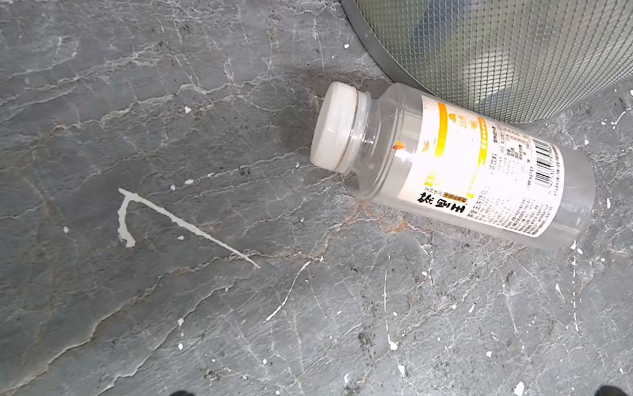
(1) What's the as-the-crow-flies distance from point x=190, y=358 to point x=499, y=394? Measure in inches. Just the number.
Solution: 6.5
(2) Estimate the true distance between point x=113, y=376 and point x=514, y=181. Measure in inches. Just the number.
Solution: 7.6
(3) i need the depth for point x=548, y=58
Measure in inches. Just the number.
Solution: 6.8
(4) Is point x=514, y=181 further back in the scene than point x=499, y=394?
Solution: No.
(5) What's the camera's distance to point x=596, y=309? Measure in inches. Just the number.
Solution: 9.7
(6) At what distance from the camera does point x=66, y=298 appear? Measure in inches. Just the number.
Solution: 7.7
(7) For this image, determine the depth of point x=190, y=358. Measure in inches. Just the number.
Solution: 7.9
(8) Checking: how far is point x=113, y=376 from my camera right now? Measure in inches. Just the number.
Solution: 7.6
